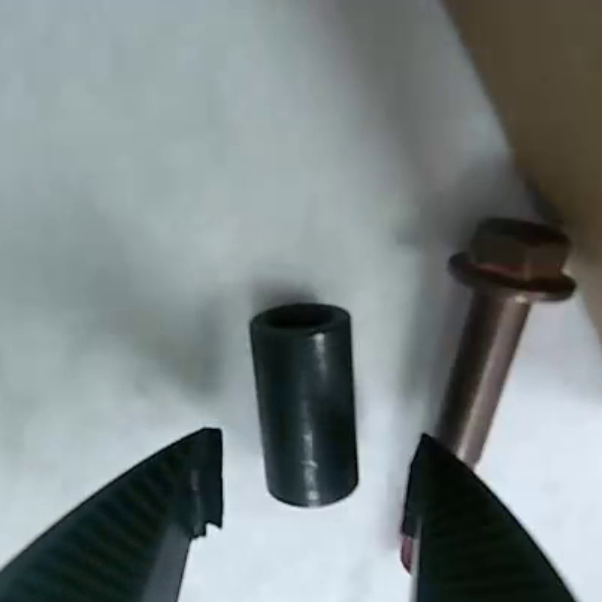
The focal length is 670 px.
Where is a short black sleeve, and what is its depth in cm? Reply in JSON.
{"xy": [305, 401], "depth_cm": 11.6}
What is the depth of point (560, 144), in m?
0.104
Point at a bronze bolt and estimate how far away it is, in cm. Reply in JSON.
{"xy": [490, 357], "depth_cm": 12.3}
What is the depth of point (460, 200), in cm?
12.3
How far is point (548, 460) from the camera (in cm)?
14.2
